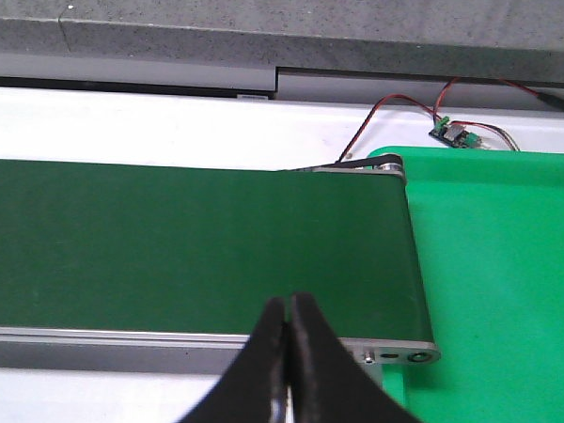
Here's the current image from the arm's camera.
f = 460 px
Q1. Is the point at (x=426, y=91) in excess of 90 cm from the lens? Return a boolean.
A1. False

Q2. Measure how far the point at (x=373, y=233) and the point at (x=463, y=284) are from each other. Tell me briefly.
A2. Between the point at (x=373, y=233) and the point at (x=463, y=284), the distance is 11.1 cm.

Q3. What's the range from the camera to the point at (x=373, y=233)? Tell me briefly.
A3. The depth of the point at (x=373, y=233) is 35.4 cm.

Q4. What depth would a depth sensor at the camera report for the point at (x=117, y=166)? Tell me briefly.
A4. The point at (x=117, y=166) has a depth from the camera of 38.8 cm.

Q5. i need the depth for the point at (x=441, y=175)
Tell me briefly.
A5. Relative to the camera, the point at (x=441, y=175) sits at a depth of 47.4 cm.

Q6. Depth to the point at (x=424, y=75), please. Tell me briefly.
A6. Along the camera's viewing axis, the point at (x=424, y=75) is 53.5 cm out.

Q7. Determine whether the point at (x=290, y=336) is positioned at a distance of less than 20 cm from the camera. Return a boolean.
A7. True

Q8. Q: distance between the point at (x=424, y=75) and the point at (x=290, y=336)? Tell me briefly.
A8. A string stretched from the point at (x=424, y=75) to the point at (x=290, y=336) would measure 50.6 cm.

